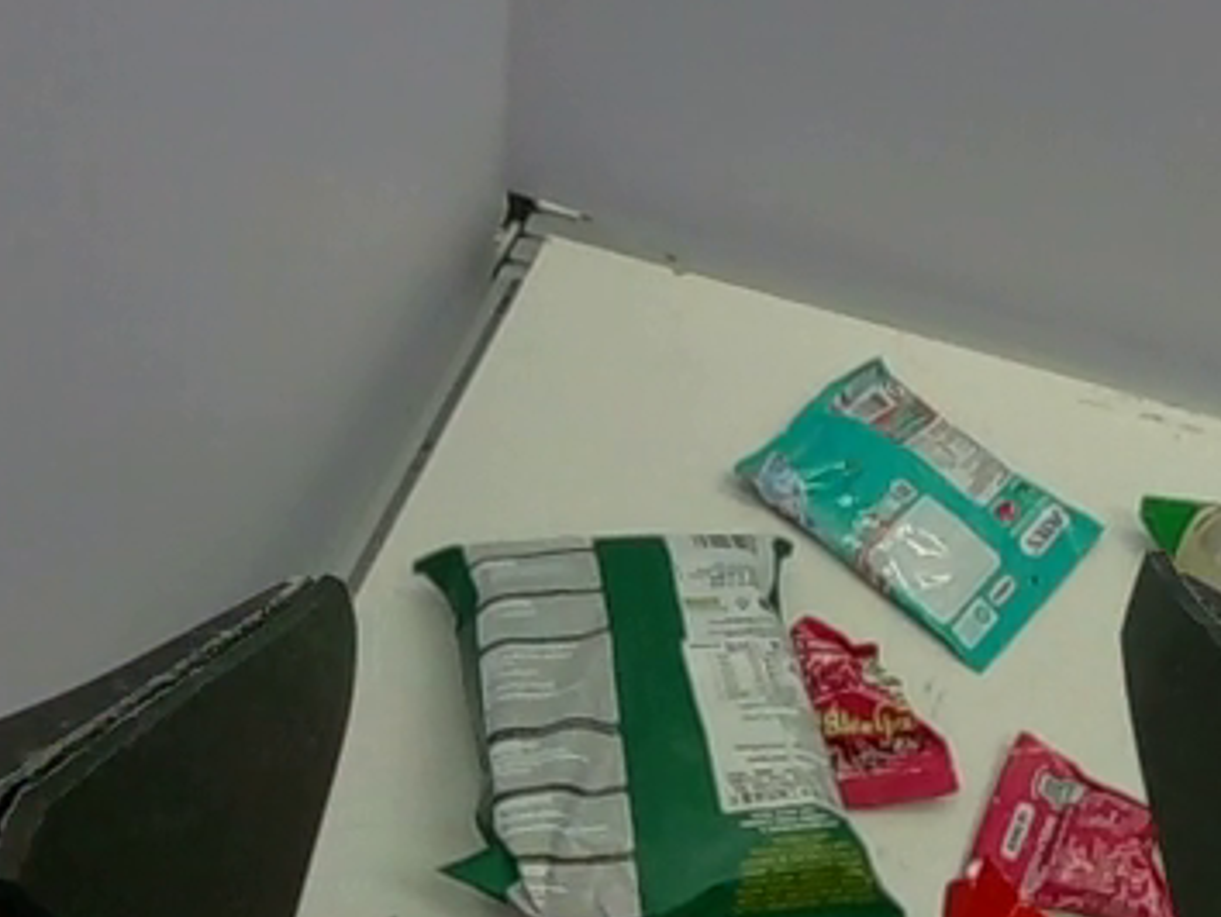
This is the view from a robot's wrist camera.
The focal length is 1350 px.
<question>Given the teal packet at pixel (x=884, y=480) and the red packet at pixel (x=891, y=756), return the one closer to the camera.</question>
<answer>the red packet</answer>
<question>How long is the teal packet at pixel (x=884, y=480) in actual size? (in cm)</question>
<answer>17.8 cm</answer>
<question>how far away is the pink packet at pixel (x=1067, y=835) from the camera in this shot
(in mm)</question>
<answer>645 mm</answer>
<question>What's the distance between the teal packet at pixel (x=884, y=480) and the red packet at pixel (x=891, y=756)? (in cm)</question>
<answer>17.1 cm</answer>
